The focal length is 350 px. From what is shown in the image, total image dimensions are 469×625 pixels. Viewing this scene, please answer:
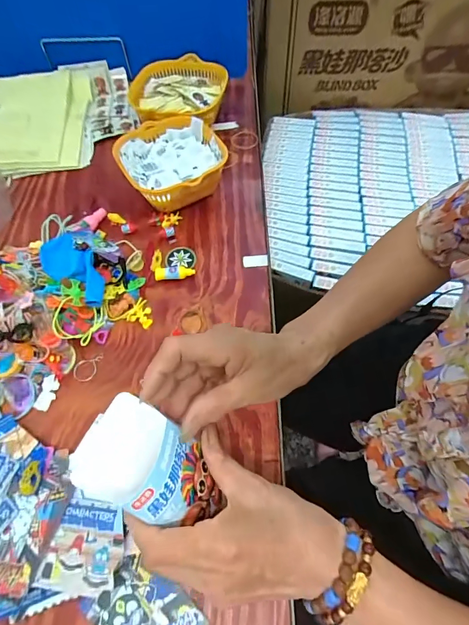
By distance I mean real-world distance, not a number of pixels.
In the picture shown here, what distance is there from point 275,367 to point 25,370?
286mm

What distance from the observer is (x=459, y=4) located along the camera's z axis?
64.2 cm

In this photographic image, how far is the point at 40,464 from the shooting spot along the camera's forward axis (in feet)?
1.069

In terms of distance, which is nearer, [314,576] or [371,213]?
[314,576]

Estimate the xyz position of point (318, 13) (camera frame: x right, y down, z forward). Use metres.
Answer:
(0.155, -0.552, 0.651)

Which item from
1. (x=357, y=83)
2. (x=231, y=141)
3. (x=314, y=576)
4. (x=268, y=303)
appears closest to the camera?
(x=314, y=576)

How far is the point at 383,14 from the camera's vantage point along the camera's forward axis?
2.135ft

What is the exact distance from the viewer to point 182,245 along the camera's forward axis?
1.533ft

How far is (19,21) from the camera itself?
0.565 metres

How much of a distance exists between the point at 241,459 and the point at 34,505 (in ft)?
0.608

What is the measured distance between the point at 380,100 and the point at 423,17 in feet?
0.493

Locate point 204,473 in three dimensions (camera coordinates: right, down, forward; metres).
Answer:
(-0.022, 0.118, 0.257)

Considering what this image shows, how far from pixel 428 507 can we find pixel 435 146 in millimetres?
704

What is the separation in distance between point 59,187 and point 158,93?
0.218 meters

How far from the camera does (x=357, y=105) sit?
785mm

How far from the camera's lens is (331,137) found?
2.396ft

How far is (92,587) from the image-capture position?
0.899 ft

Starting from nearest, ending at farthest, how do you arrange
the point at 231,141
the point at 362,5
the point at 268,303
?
the point at 268,303
the point at 231,141
the point at 362,5

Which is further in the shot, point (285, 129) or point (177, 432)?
point (285, 129)

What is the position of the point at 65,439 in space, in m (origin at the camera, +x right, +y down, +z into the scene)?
(-0.168, 0.126, 0.351)

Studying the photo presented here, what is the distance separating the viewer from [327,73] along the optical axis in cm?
73.7

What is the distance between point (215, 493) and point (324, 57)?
817 mm

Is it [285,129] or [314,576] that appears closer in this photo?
[314,576]
